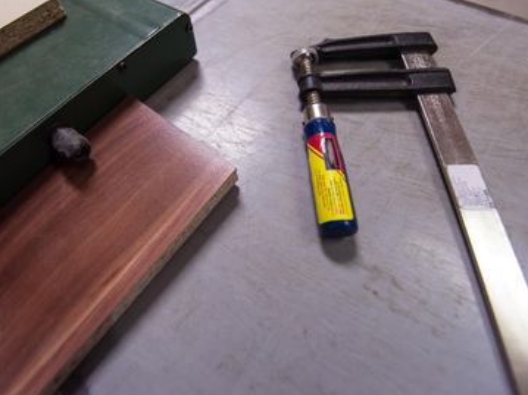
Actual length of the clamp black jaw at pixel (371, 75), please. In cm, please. approx. 14.7 centimetres
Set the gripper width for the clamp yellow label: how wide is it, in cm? approx. 2.5 centimetres
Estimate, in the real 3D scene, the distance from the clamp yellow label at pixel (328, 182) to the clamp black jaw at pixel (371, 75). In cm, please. approx. 13.7 centimetres
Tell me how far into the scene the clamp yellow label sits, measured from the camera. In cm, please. approx. 38.8 centimetres
